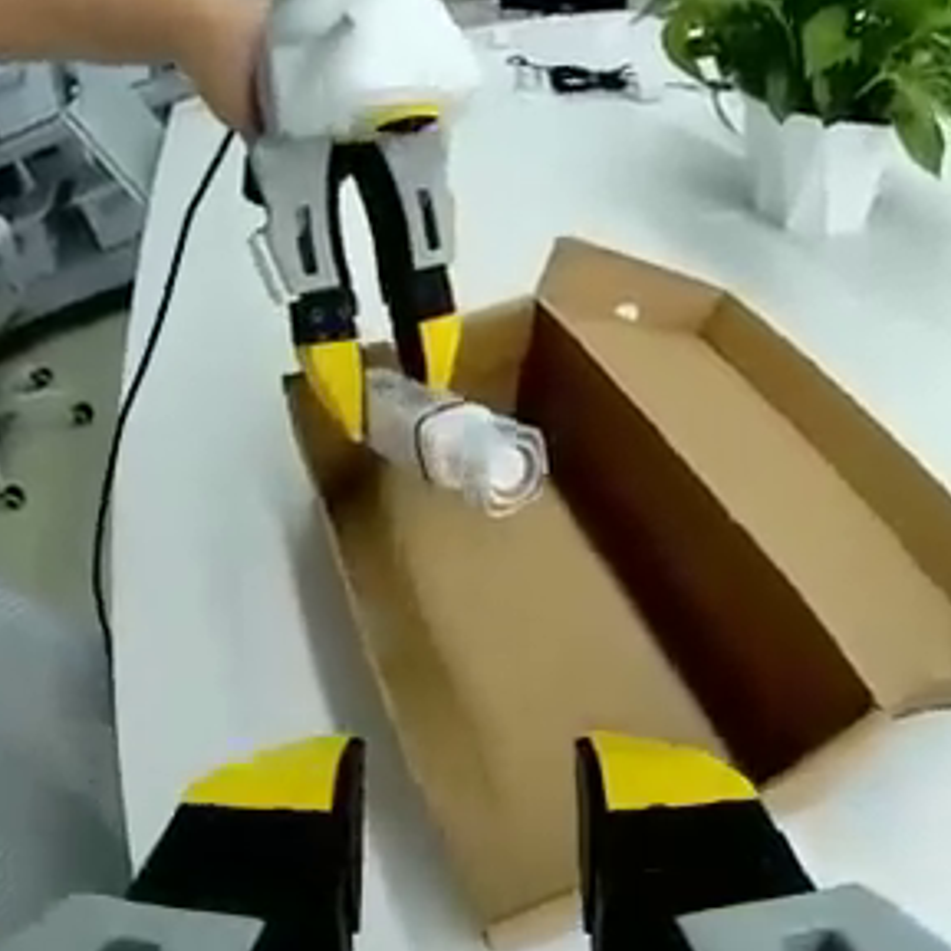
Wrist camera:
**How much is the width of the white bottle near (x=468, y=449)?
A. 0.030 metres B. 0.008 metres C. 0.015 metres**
A

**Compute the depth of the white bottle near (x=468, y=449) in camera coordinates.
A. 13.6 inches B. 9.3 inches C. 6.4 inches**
B

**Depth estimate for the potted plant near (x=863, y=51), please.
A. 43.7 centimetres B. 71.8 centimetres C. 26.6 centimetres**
A

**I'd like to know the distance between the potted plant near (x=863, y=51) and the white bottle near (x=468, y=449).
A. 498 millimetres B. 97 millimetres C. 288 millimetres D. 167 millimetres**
A

